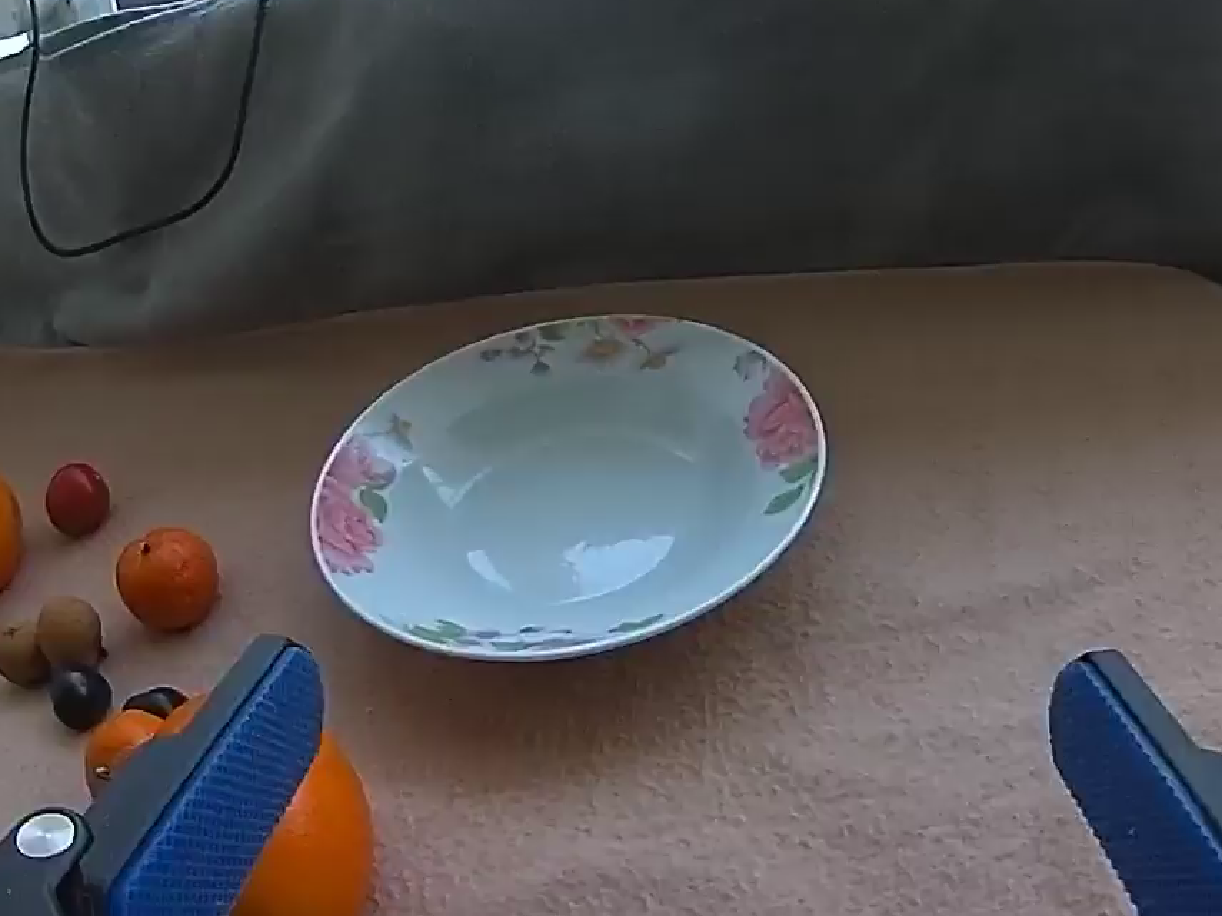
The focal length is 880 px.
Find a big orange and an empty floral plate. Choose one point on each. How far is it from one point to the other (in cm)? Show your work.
Big orange: at (309, 863), depth: about 16.4 cm
Empty floral plate: at (568, 483), depth: about 32.4 cm
Difference in the image plane: about 8.3 cm
Depth difference = 32.4 - 16.4 = 16.0 cm
Straight-line distance = sqrt(difference in the image plane^2 + depth difference^2) = sqrt(8.3^2 + 16.0^2) = 18.0 cm
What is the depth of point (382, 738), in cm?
24.0
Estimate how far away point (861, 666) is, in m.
0.245
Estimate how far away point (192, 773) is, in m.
0.076
